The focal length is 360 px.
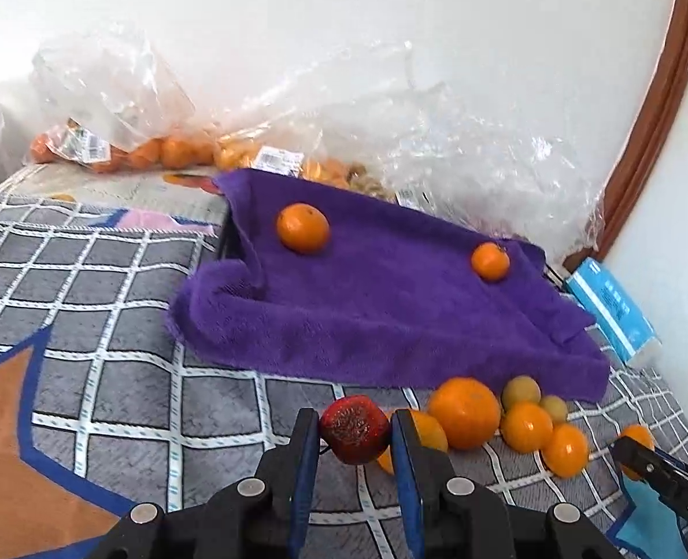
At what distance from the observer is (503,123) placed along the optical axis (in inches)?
19.70

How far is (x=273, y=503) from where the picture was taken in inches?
2.60

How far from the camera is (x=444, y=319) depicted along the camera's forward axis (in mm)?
270

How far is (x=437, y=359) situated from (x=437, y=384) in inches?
0.72

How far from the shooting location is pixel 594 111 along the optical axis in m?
0.498

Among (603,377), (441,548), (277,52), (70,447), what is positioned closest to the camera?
(441,548)

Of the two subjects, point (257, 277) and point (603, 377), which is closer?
point (257, 277)

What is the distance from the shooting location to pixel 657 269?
48.9 cm

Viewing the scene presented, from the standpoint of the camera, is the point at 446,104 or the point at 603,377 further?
the point at 446,104

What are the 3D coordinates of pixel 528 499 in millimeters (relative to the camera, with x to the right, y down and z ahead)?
(103, 119, 150)

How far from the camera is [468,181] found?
403 mm

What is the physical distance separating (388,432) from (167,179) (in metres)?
0.334

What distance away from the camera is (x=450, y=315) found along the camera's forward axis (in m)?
0.276

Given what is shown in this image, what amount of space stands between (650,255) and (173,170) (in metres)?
0.804

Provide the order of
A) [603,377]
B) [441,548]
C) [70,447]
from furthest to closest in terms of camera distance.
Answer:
[603,377] > [70,447] > [441,548]

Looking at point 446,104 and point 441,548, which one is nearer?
point 441,548

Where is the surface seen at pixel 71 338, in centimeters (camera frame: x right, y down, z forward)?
(-13.9, 2.4, 14.1)

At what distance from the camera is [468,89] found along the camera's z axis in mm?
465

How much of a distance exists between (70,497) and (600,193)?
2.854ft

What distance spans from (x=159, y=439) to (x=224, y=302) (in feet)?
0.219

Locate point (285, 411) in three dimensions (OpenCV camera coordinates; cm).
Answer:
(-2.8, 6.1, 15.6)

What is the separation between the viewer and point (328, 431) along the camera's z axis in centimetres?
10.5

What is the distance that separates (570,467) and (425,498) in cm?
16.6
